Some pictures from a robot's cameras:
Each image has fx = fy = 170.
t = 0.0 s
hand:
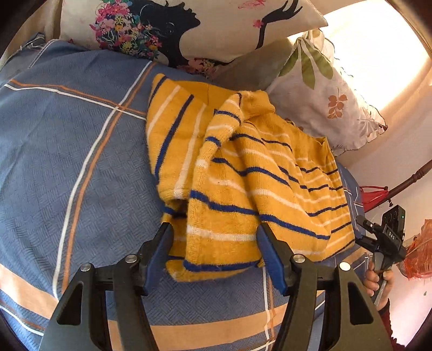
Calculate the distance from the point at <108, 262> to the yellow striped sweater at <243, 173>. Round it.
~13 cm

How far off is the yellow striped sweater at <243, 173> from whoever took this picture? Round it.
~15 cm

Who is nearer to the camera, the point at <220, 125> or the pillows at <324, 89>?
the point at <220, 125>

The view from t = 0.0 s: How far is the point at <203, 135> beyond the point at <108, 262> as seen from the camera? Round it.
~6 cm

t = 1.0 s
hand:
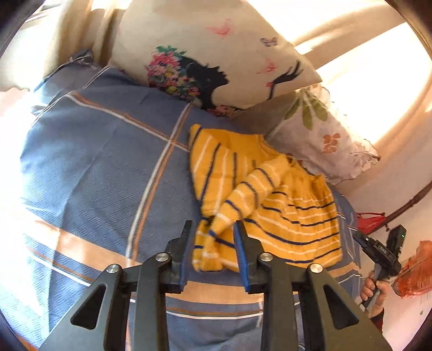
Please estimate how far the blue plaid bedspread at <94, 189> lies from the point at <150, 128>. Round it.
~13 cm

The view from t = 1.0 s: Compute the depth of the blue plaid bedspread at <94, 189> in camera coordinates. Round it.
~16 cm

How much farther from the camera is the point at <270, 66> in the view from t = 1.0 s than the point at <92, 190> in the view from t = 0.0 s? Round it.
11 cm

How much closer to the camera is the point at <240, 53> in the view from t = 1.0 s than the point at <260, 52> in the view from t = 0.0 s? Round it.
6 cm

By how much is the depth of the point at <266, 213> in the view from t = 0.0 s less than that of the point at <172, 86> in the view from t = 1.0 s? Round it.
15 cm

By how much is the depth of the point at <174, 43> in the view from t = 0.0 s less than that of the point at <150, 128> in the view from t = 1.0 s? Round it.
8 cm

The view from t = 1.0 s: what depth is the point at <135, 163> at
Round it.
~20 cm

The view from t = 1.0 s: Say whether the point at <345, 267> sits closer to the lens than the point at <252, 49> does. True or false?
false

